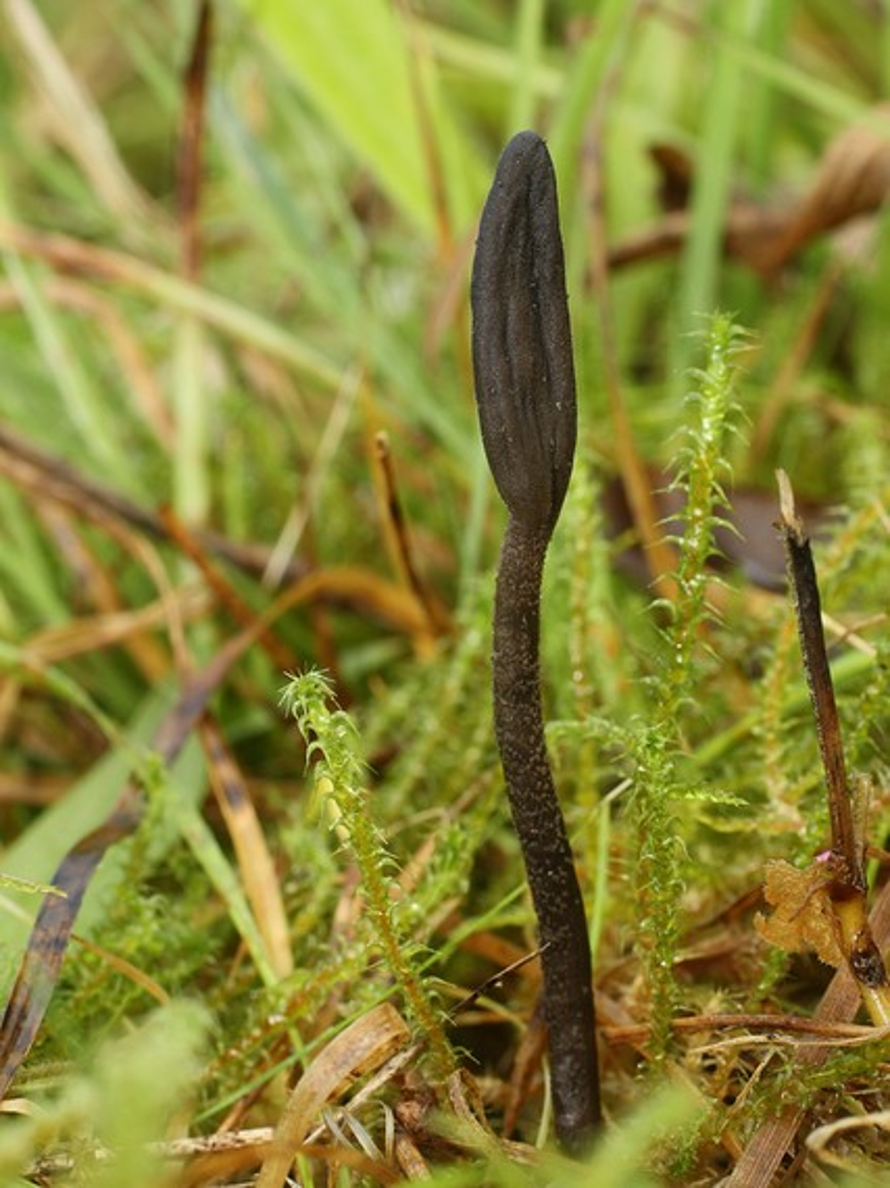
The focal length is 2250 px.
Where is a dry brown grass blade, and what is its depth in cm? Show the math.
Position in the image: (249, 849)
Opposite edges: (207, 718), (286, 976)
Apparent span = √((286 - 207)² + (976 - 718)²) = 270 px
Physical span ≈ 2.0 cm
Distance = focal length × physical span / apparent span = 2250 × 2.0 / 270 = 16.7 cm
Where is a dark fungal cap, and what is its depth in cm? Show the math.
Position in the image: (526, 336)
Opposite edges: (517, 136), (530, 528)
Apparent span = √((530 - 517)² + (528 - 136)²) = 392 px
Physical span ≈ 2.1 cm
Distance = focal length × physical span / apparent span = 2250 × 2.1 / 392 = 12.1 cm
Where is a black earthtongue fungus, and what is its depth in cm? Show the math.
Position in the image: (530, 499)
Opposite edges: (513, 140), (572, 1149)
Apparent span = √((572 - 513)² + (1149 - 140)²) = 1011 px
Physical span ≈ 5.5 cm
Distance = focal length × physical span / apparent span = 2250 × 5.5 / 1011 = 12.2 cm
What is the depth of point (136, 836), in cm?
15.9
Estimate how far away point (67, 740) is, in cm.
19.9
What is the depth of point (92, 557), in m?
0.21
